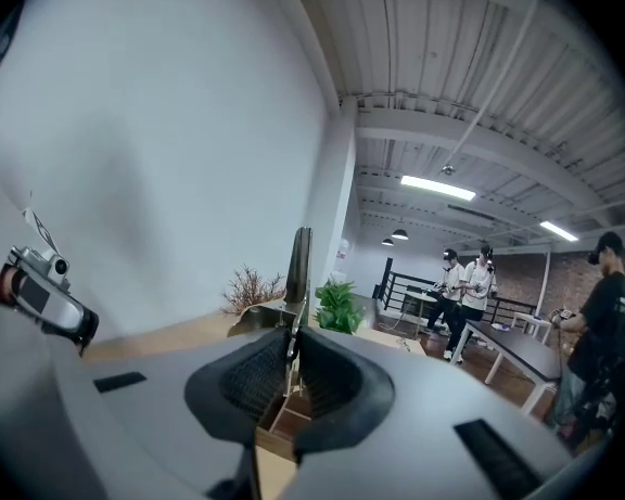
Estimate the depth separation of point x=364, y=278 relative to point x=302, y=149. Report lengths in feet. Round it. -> About 11 ft
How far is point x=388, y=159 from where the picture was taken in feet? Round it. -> About 9 ft
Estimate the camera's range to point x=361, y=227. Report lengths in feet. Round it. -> About 15 ft
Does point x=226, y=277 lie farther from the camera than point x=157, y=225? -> Yes
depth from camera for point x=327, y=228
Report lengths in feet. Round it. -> About 5 ft
